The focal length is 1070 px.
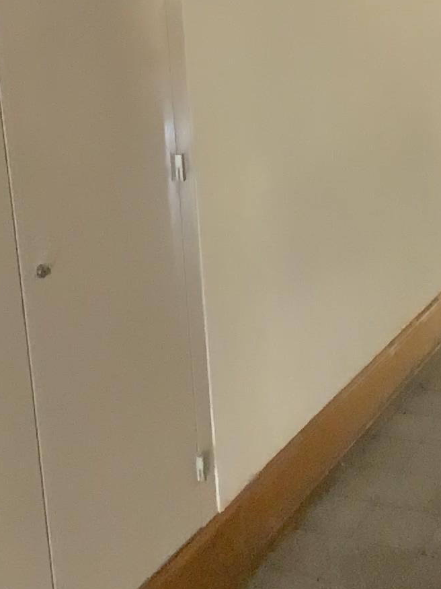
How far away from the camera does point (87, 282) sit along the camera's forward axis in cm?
205

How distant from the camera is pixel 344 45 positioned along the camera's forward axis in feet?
10.1

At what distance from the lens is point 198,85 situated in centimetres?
237

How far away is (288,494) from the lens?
2950 mm

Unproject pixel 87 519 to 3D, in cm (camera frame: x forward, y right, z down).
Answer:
(215, -26, 44)

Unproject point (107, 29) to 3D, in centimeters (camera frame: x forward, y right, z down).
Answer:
(203, -22, -50)

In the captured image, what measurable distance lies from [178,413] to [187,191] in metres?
0.50

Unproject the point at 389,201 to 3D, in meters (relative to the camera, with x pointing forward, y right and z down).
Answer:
(3.47, 0.56, -0.30)

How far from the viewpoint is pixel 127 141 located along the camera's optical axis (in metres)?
2.13

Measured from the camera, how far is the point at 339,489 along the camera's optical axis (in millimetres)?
3113

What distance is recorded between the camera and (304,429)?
3.07m

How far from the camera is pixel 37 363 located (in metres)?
1.95

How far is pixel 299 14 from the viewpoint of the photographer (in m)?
2.80
